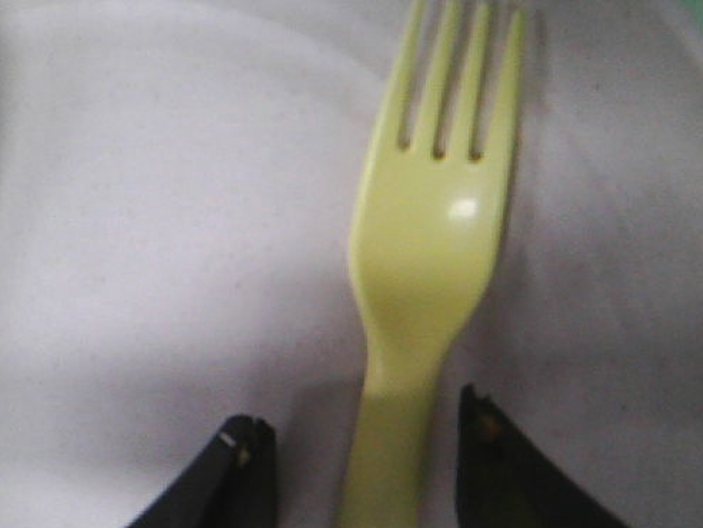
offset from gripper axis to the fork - 1.0 cm right; 4.0 cm up
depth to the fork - 11.4 cm
